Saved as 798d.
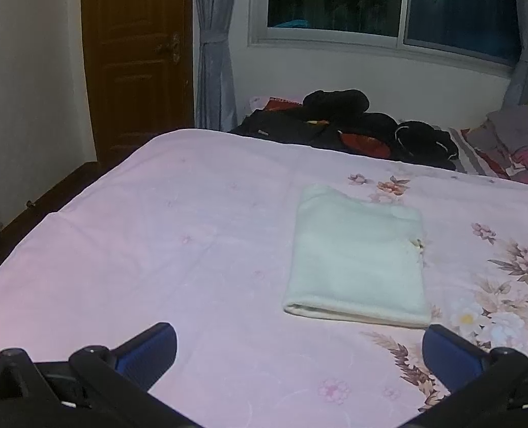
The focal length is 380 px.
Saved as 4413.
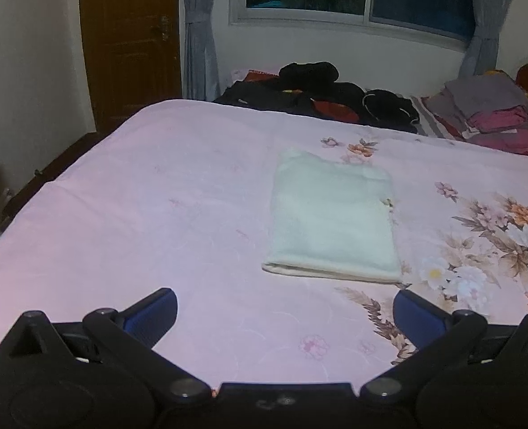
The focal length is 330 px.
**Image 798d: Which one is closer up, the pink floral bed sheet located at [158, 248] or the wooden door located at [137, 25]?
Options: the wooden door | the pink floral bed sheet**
the pink floral bed sheet

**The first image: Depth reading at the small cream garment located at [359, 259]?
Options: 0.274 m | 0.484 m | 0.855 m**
0.484 m

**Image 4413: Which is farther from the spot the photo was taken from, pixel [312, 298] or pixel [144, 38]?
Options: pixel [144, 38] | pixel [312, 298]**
pixel [144, 38]

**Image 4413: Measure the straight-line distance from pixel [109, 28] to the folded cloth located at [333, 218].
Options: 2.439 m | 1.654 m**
2.439 m

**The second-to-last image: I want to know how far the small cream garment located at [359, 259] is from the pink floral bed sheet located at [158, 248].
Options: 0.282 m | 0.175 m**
0.282 m

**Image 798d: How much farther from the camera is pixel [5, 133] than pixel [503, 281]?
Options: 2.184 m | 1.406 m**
1.406 m

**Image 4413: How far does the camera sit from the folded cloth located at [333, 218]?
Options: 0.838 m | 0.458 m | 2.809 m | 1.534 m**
0.458 m

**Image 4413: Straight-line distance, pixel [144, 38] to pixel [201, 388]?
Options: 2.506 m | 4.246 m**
2.506 m

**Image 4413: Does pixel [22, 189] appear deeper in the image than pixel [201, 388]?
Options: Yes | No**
Yes

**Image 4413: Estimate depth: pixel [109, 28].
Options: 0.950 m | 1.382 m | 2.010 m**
2.010 m

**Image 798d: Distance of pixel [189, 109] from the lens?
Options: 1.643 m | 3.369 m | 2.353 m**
2.353 m

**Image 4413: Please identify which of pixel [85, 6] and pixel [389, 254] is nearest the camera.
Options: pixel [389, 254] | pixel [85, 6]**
pixel [389, 254]

